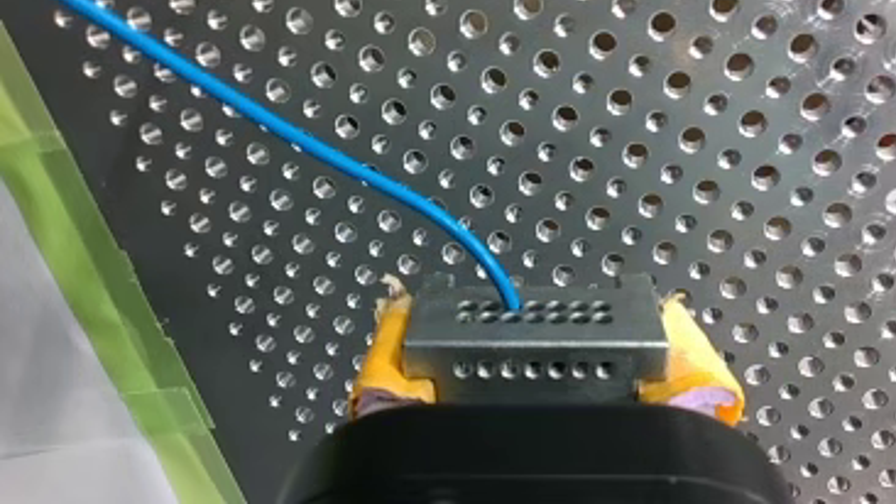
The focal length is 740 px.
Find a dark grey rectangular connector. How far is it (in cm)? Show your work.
Location: (566, 351)
Opposite edges: (407, 338), (664, 341)
Size in the image = √((664 − 407)² + (341 − 338)²) = 257 px
Real size ≈ 3.9 cm
Distance = focal length × real size ÷ size in the image = 740 × 3.9 ÷ 257 = 11.2 cm
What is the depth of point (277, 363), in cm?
33.1
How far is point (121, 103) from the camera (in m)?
0.289
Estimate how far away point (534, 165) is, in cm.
26.9
